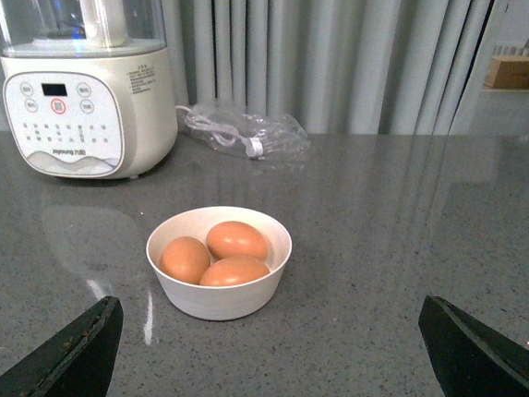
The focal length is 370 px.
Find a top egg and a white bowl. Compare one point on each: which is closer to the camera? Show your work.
Top egg: pixel (230, 238), depth ≈ 32.3 cm
White bowl: pixel (201, 302), depth ≈ 26.6 cm
Comparison: 26.6 < 32.3
Closer to the camera: white bowl
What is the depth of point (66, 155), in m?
0.468
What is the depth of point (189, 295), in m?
0.264
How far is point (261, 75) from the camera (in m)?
0.663
